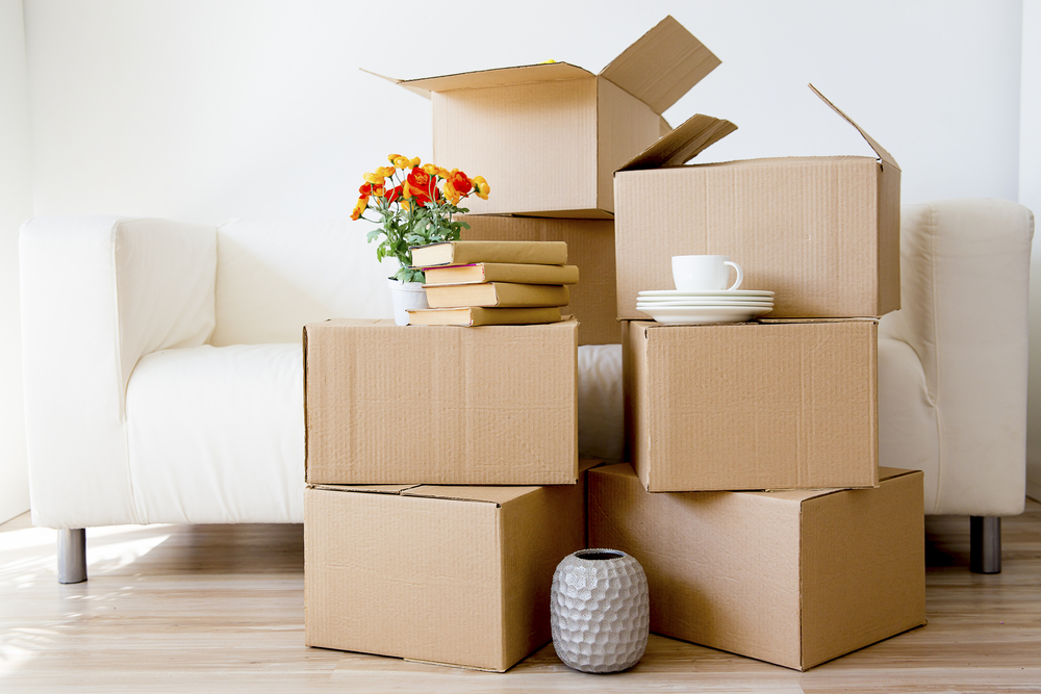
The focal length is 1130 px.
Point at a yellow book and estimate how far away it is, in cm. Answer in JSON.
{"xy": [502, 274], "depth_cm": 150.9}
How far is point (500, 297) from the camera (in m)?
1.49
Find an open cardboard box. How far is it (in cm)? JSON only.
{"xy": [562, 123], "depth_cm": 176.4}
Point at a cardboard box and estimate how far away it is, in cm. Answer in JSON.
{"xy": [772, 564], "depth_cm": 145.4}
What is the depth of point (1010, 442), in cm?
180.4
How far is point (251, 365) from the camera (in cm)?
184.9
